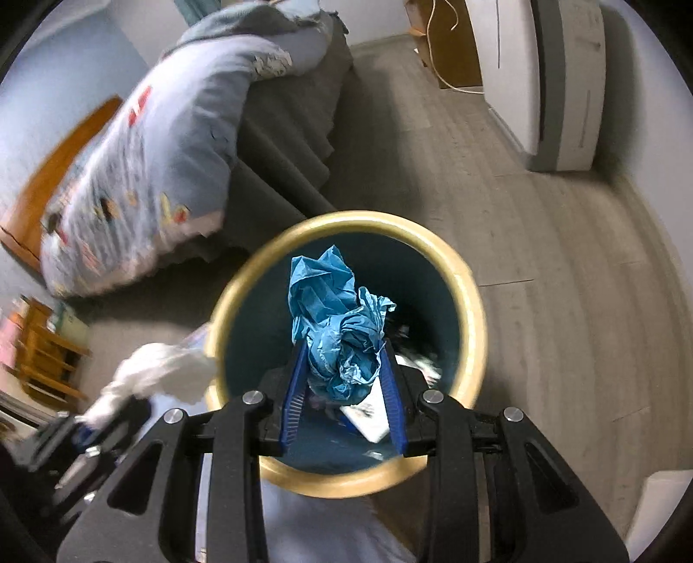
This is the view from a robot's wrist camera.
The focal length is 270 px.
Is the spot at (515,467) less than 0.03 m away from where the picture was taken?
nope
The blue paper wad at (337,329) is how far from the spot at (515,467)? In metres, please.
0.085 m
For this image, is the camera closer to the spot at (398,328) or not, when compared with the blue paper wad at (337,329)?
nope
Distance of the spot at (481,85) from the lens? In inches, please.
31.5 in
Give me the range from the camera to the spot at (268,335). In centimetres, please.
31.5 cm
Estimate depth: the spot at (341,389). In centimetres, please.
11.2 cm
